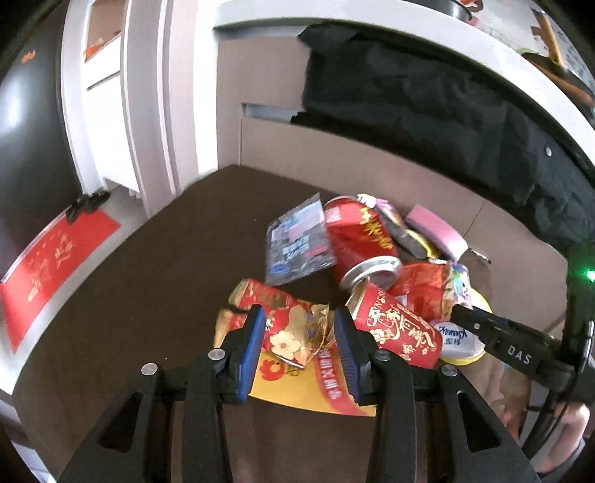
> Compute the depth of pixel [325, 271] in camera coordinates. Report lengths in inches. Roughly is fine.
10 inches
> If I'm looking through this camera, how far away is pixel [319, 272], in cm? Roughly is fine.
25 centimetres
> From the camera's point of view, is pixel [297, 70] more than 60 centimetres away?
no
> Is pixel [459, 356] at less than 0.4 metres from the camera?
yes
